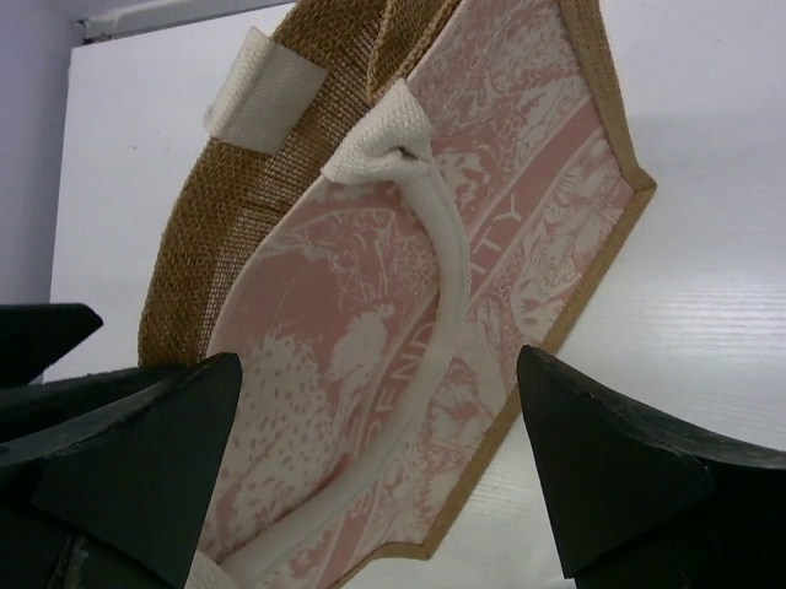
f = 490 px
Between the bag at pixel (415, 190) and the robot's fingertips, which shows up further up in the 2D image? The bag at pixel (415, 190)
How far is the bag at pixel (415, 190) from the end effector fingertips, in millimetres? 60
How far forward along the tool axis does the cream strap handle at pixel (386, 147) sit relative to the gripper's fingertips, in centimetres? 4.5
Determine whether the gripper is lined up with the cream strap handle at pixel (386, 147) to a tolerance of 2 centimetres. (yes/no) No
